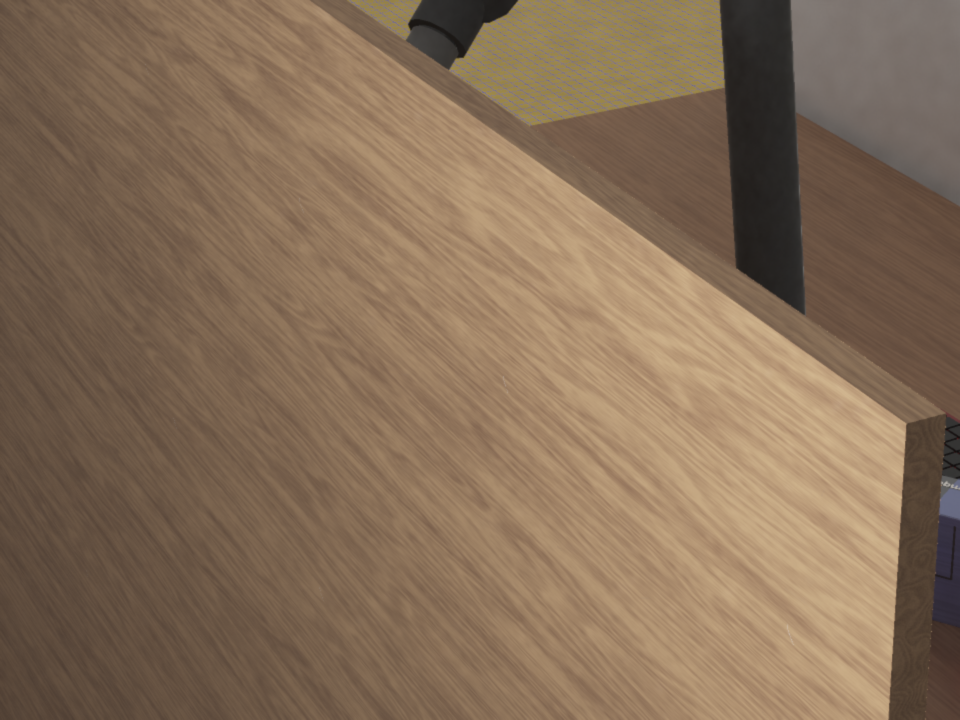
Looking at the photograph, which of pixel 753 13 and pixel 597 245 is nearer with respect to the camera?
pixel 597 245

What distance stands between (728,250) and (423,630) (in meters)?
1.151

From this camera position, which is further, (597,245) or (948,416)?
(948,416)

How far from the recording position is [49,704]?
2680 millimetres

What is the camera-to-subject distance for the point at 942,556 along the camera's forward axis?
6.665ft

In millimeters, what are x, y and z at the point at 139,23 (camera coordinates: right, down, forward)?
(-250, -247, 1912)

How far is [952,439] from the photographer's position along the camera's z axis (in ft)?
7.541

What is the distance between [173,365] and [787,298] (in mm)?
479

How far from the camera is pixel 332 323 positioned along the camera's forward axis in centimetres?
167.5

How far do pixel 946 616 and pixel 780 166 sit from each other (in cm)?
38.5

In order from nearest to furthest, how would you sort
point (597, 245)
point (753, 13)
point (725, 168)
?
point (597, 245) < point (753, 13) < point (725, 168)

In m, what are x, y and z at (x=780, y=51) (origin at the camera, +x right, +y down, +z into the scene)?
(0.223, -0.229, 1.931)

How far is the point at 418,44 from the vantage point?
203.6cm

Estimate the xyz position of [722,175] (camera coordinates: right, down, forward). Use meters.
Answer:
(0.271, -0.206, 2.904)

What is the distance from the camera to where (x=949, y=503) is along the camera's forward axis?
2032 millimetres

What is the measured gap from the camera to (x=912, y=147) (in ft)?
9.515

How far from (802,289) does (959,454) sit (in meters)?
0.331

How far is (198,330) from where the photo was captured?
1940 millimetres

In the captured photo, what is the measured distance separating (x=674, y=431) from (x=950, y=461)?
1.041 metres

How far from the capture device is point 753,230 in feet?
6.540

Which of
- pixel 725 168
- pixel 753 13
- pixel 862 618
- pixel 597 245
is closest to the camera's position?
pixel 862 618

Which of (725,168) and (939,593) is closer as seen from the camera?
(939,593)

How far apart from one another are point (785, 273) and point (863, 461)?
0.903 m
